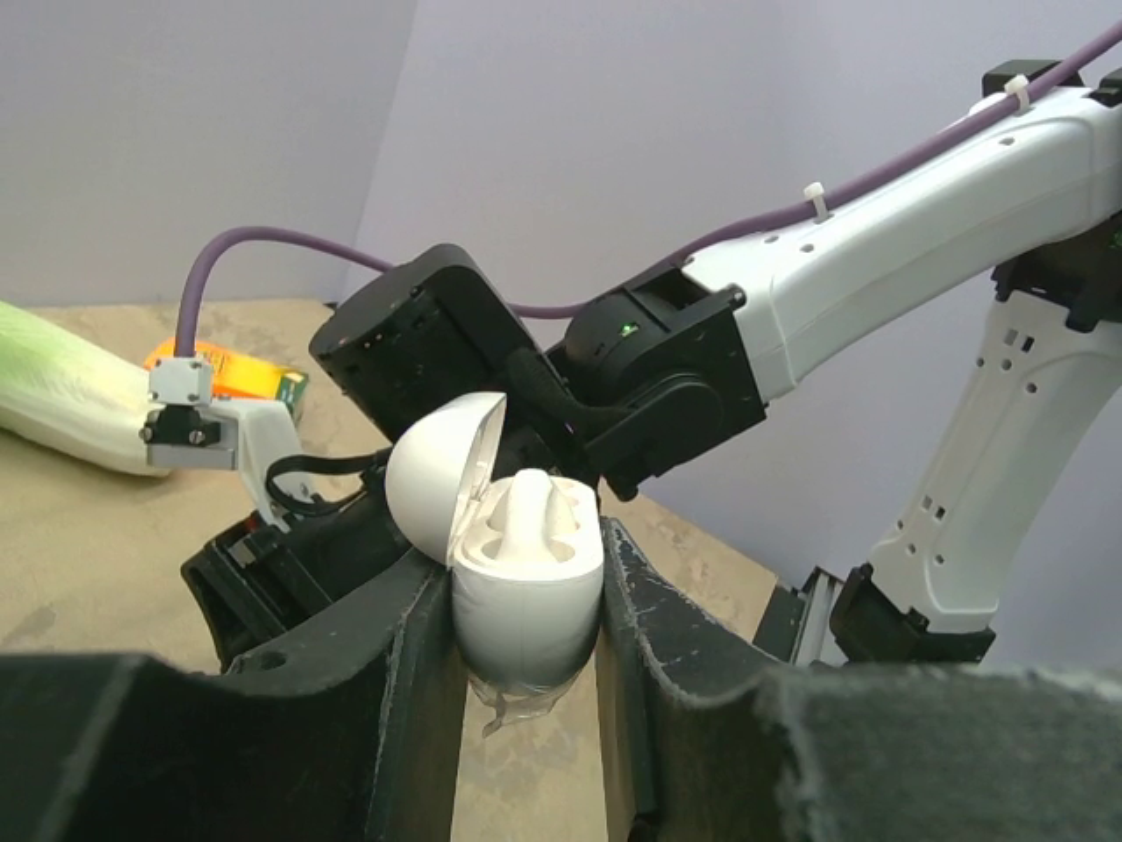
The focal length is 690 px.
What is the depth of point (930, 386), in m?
0.67
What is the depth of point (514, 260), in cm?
84.7
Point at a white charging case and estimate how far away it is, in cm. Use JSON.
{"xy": [519, 542], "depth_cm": 10.3}
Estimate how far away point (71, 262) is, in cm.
64.1
